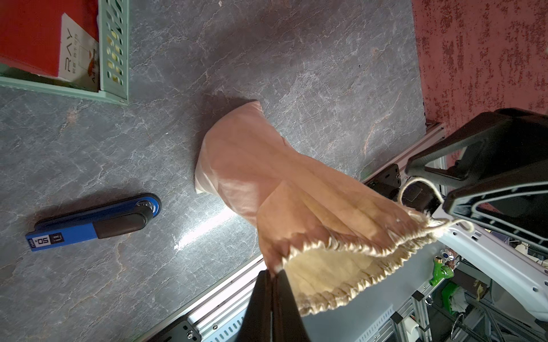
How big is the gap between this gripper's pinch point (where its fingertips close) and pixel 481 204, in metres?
0.150

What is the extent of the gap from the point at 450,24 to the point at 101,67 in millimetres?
717

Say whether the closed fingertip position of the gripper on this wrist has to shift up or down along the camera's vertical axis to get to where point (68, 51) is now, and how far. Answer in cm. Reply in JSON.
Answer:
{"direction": "up", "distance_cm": 16.5}

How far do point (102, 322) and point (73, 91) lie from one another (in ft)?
1.187

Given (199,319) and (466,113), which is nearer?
(199,319)

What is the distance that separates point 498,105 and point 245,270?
0.705 meters

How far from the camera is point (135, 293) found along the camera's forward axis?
344mm

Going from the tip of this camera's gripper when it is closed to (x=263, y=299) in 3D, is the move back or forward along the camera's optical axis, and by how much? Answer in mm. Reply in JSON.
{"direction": "back", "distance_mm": 22}

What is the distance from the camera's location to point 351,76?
436 millimetres

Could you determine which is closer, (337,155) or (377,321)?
(337,155)

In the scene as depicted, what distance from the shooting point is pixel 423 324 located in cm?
71.6

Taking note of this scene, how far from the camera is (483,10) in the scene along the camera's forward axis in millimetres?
419

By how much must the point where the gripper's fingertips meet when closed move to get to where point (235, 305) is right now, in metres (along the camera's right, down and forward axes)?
(-0.081, 0.231, 0.329)

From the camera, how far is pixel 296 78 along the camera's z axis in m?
0.387

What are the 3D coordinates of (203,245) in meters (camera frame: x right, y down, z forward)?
(-0.133, 0.139, 0.376)

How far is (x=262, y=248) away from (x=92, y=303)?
16.09 inches

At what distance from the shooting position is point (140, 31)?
0.282 m

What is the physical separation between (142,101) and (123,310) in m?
0.344

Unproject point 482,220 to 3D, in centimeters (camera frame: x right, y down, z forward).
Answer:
(14.2, 3.2, 12.9)

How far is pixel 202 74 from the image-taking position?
1.058 ft

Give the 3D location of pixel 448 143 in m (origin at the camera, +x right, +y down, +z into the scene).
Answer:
(0.145, -0.020, 0.159)

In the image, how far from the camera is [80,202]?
292 mm

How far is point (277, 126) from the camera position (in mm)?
390

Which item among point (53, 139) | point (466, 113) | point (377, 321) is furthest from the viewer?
point (377, 321)

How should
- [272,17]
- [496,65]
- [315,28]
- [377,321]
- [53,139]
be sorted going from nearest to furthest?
[53,139] → [272,17] → [315,28] → [496,65] → [377,321]

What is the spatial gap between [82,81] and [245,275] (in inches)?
15.98
